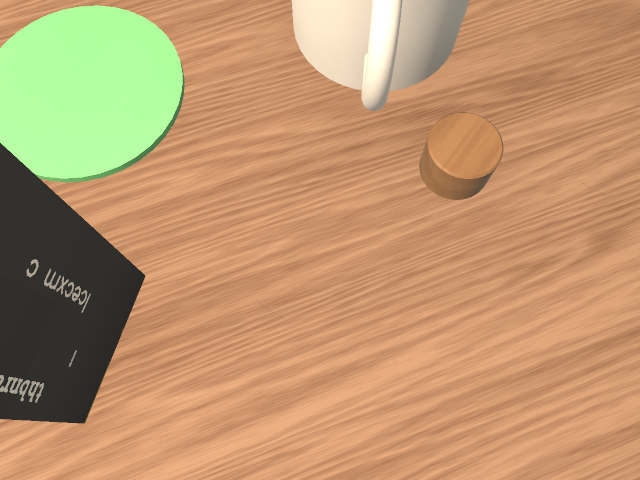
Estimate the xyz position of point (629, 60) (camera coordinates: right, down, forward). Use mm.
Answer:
(151, -88, 270)

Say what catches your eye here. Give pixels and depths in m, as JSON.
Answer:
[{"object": "cylinder", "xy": [460, 155], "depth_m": 0.227}]

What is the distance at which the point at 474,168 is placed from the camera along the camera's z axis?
0.23 metres

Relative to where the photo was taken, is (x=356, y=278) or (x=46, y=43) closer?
(x=356, y=278)

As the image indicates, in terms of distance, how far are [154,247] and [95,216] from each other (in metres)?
0.03

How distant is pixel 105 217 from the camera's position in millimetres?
243

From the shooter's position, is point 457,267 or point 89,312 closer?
point 89,312

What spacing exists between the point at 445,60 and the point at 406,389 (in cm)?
15.7

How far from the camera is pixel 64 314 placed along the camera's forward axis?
0.18 meters

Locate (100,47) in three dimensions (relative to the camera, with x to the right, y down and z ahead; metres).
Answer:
(-0.106, -0.093, 0.268)

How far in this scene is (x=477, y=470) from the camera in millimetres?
208

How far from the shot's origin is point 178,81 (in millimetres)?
262

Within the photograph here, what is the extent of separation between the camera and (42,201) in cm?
14.9

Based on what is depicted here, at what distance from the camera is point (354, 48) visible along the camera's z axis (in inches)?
9.37

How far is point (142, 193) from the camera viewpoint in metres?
0.25

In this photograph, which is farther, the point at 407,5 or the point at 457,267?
the point at 457,267

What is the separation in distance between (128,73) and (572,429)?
247mm

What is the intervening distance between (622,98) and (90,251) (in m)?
0.24
